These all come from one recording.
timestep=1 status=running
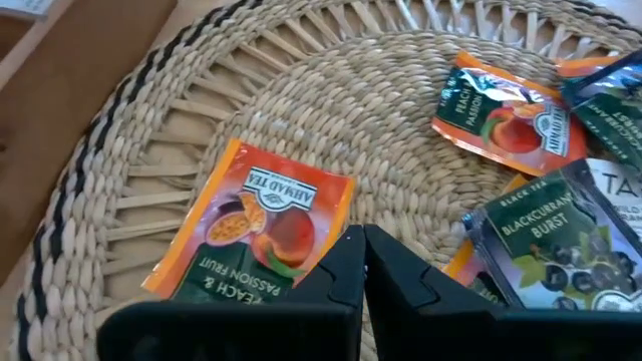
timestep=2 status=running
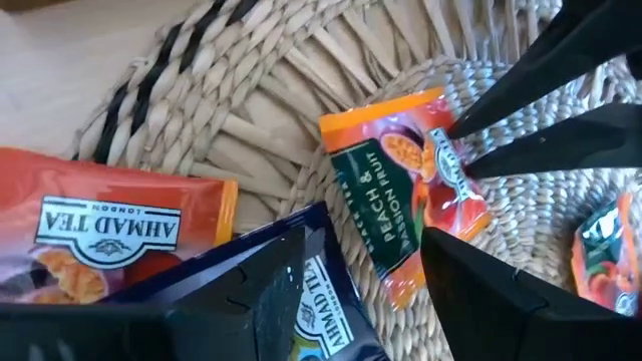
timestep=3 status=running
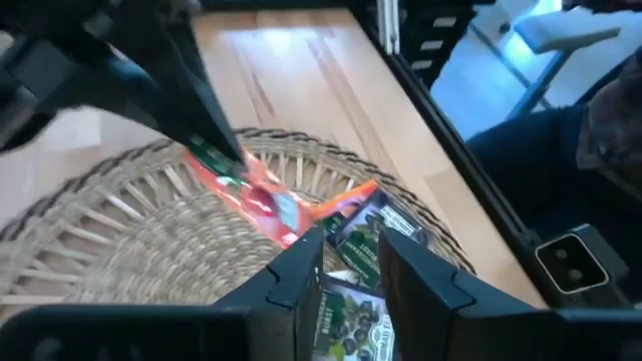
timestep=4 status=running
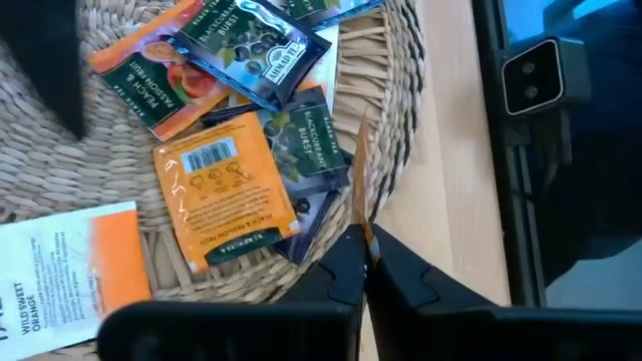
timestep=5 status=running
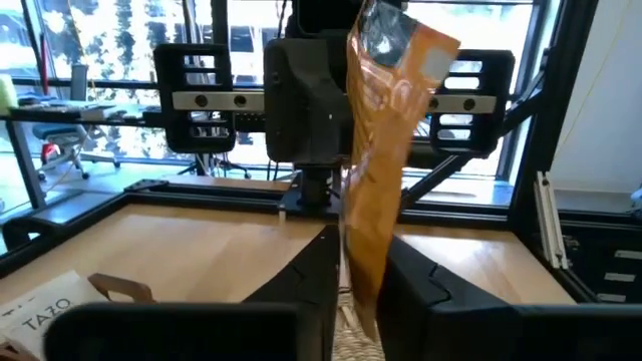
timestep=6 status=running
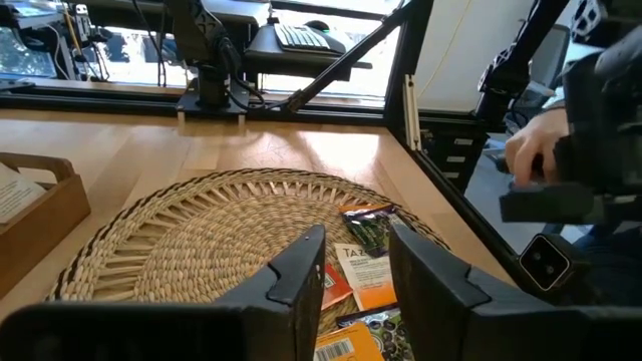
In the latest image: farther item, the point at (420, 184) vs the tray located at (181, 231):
The point at (420, 184)
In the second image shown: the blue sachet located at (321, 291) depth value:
4.3 inches
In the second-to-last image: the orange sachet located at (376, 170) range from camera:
2.9 inches
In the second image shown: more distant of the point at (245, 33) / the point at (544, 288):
The point at (245, 33)
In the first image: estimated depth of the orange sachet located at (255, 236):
5.3 inches
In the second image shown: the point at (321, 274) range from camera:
4.3 inches
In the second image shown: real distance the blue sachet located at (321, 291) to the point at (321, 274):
0.2 inches
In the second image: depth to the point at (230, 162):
4.4 inches
